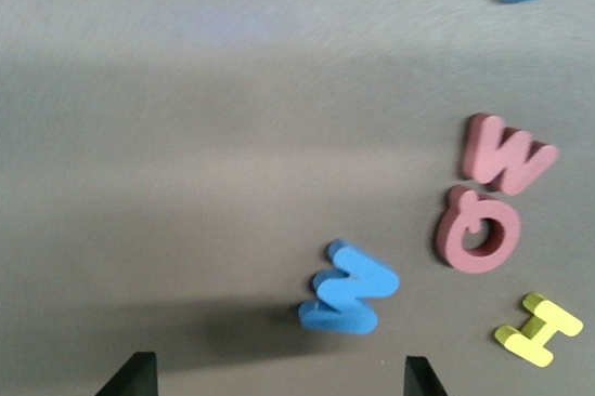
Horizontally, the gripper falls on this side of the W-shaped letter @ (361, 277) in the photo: left
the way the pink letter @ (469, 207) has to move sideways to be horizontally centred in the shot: left.
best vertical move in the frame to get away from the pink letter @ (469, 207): down
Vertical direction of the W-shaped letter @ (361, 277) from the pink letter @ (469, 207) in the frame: down
